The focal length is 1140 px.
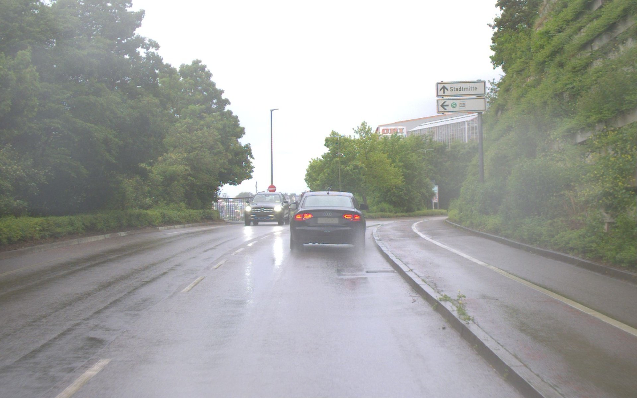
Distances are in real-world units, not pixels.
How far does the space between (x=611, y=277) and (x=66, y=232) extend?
16630mm

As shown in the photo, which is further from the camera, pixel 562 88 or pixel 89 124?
pixel 89 124

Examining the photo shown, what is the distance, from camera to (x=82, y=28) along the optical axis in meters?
35.8

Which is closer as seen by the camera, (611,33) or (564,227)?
(564,227)

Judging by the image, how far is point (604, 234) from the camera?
1844cm

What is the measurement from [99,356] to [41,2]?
24.5 metres

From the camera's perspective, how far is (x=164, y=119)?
36858mm

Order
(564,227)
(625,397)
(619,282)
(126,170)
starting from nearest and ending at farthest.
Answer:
(625,397)
(619,282)
(564,227)
(126,170)

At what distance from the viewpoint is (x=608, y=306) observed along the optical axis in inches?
503

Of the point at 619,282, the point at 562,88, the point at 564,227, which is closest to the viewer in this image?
the point at 619,282

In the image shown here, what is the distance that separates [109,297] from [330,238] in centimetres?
1053

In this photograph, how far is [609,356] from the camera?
363 inches

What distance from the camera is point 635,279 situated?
15.3m

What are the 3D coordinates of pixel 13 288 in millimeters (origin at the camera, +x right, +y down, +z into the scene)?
(-4298, 1308, 16100)

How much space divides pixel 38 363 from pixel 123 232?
24.5 metres

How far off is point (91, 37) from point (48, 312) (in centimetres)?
2765

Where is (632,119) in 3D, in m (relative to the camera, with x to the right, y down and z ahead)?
(5.90, -1.40, 21.24)

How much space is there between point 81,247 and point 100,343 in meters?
16.3

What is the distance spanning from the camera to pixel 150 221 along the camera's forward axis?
3977cm

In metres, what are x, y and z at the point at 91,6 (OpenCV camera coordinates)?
(-7.62, -6.31, 38.41)

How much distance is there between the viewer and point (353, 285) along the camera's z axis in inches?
996

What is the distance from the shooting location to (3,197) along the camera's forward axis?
28301 millimetres

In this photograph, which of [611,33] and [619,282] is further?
[611,33]
